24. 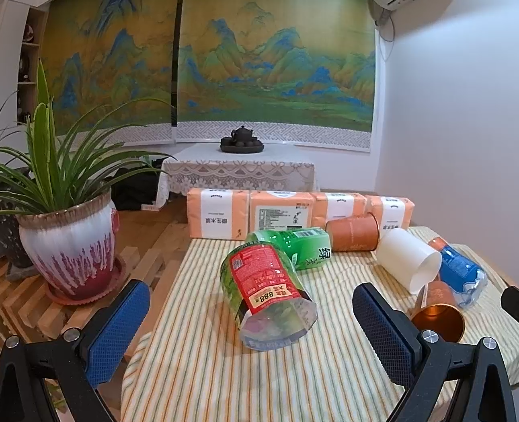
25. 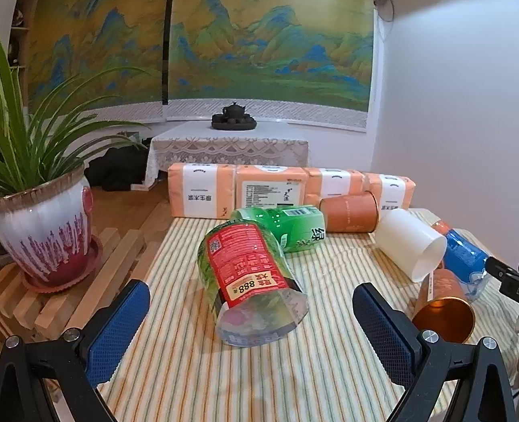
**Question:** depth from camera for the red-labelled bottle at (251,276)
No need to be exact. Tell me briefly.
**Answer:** The red-labelled bottle at (251,276) sits about 7 in away.

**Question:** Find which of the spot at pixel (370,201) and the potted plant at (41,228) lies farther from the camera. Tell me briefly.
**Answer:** The spot at pixel (370,201) sits farther back.

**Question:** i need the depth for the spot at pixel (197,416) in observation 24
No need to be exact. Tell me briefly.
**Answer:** I'd estimate 6 in.

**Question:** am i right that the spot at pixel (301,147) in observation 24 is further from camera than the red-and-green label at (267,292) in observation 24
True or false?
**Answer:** true

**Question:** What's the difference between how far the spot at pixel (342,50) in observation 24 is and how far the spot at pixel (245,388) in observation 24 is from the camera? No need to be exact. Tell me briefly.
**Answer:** I'd say 51 in.

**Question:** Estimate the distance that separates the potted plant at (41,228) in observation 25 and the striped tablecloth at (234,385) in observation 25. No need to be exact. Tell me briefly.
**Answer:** Roughly 10 in in a straight line.

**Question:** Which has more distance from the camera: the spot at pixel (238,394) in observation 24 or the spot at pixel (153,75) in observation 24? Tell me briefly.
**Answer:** The spot at pixel (153,75) in observation 24 sits farther back.

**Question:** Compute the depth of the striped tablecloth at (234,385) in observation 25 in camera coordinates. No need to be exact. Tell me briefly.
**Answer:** Looks like 7 in.

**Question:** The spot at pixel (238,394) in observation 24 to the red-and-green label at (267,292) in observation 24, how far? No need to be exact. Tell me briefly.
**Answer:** ~4 in

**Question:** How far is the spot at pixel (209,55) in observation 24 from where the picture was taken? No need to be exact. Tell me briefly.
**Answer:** I'd say 59 in.

